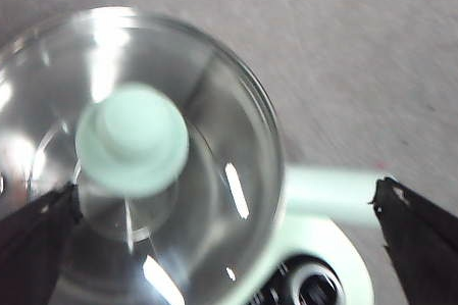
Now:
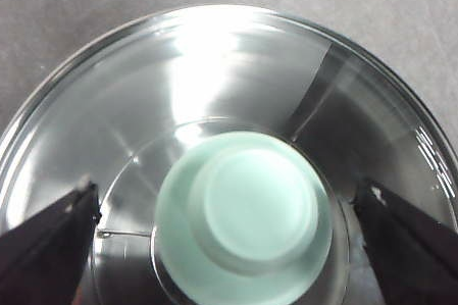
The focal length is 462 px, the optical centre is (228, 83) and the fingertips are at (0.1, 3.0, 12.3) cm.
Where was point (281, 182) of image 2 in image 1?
[150, 107]
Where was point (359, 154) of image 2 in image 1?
[221, 117]
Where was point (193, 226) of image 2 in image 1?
[100, 136]
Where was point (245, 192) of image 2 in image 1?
[129, 112]
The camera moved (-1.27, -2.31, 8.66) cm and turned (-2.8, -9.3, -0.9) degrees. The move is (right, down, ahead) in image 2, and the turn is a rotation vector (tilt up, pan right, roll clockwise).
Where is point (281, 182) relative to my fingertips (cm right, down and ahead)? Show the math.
Same point in image 1: (150, 107)
Lens distortion: small
Corrected for the turn = (150, 107) rotated by (2.8, 9.3, 0.9) degrees = (226, 84)
Parallax in y = 84 - 182 = -98 px
Pixels from centre = 84 - 83 = 1 px
Depth = (focal length · move down - pixels from centre · move ahead) / parallax = (462 · (-2.31) - 1 · 8.66) / (-98) = (-1067.22 - 8.66) / (-98) = -1075.88 / (-98) = 11.0 cm
Right of the camera = (x - centre x) · depth / focal length = (281 - 228) · 11.0 / 462 = 1.3 cm
Down from the camera = (y - centre y) · depth / focal length = (182 - 83) · 11.0 / 462 = 2.4 cm
From the fingertips = (right, down, depth) - fingertips = (1.3, 2.4, 11.0) - (0.1, 3.0, 12.3) = (1.2, -0.6, -1.3) cm
If I closed now, would that point be between the fingertips? maybe
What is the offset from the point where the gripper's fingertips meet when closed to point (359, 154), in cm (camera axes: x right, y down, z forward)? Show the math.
Same point in image 1: (221, 117)
Lens distortion: small
Corrected for the turn = (221, 117) rotated by (2.8, 9.3, 0.9) degrees = (296, 95)
Parallax in x = 296 - 359 = -63 px
Pixels from centre = 296 - 228 = 68 px
Depth = (focal length · move right - pixels from centre · move ahead) / parallax = (462 · (-1.27) - 68 · 8.66) / (-63) = (-586.74 - 588.88) / (-63) = -1175.62 / (-63) = 18.7 cm
Right of the camera = (x - centre x) · depth / focal length = (359 - 228) · 18.7 / 462 = 5.3 cm
Down from the camera = (y - centre y) · depth / focal length = (154 - 83) · 18.7 / 462 = 2.9 cm
From the fingertips = (right, down, depth) - fingertips = (5.3, 2.9, 18.7) - (0.1, 3.0, 12.3) = (5.2, -0.1, 6.4) cm
If I closed now, would that point be between the fingertips? no
